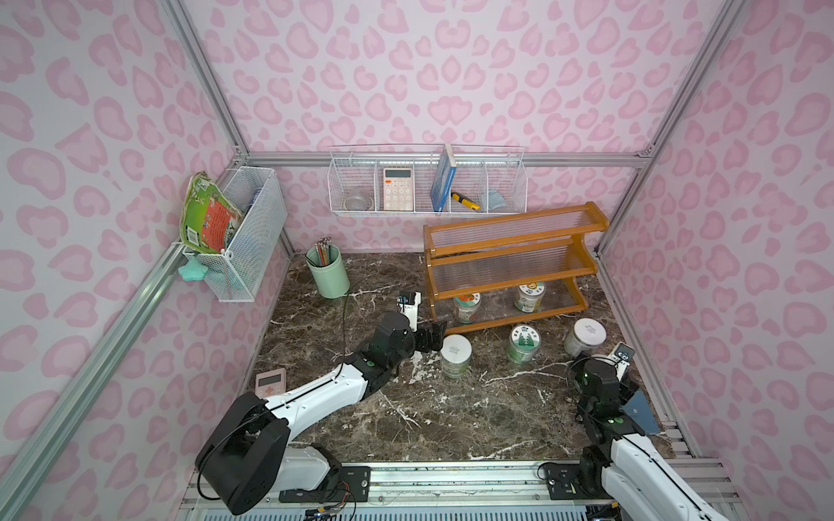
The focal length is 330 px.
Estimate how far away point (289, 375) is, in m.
0.922
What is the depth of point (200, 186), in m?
0.720
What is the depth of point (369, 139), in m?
0.949
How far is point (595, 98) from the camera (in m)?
0.865
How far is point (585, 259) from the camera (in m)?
0.989
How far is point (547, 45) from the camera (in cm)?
77.9
